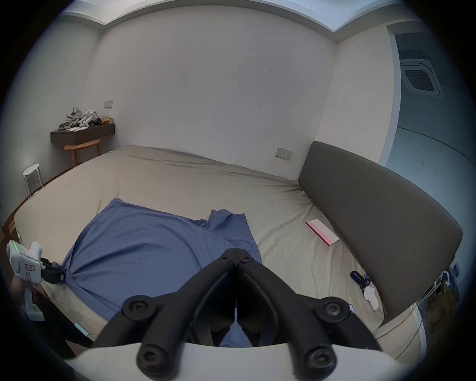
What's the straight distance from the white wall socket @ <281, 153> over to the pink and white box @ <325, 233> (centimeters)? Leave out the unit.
91.8
